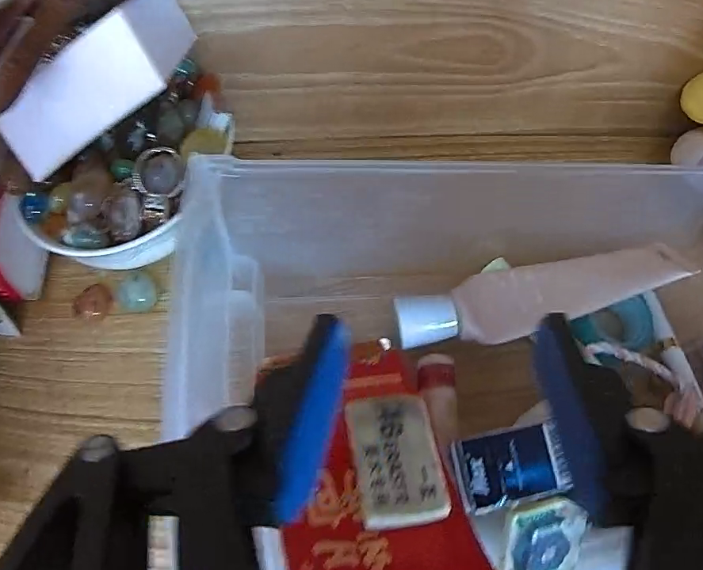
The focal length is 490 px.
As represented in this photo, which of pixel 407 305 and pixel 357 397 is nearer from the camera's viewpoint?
pixel 357 397

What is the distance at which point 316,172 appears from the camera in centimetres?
16.0

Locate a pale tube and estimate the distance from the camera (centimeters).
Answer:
[563, 294], 19.8 centimeters

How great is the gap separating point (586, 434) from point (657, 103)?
289 millimetres

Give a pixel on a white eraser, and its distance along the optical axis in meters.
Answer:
[396, 461], 0.133 meters

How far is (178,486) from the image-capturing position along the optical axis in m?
0.074

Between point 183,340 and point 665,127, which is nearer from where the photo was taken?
point 183,340

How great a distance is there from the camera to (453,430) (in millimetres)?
170

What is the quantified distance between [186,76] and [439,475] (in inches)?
7.42

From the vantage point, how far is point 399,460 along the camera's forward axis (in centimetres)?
13.3

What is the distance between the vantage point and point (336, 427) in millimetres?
148

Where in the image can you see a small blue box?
(515,465)

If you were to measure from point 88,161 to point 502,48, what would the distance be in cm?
20.9

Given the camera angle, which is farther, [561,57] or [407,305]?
[561,57]

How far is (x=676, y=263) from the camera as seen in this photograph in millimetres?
197

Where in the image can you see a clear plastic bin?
[444,199]

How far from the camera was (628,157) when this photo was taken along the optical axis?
0.282m

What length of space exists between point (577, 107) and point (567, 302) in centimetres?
14.7

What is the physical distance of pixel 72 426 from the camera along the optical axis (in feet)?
0.605

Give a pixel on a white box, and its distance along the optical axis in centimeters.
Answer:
[103, 89], 14.4 centimeters

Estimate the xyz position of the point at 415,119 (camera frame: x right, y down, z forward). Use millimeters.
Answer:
(35, -94, 263)

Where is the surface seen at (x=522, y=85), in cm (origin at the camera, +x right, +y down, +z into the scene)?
(9.6, -11.4, 24.8)
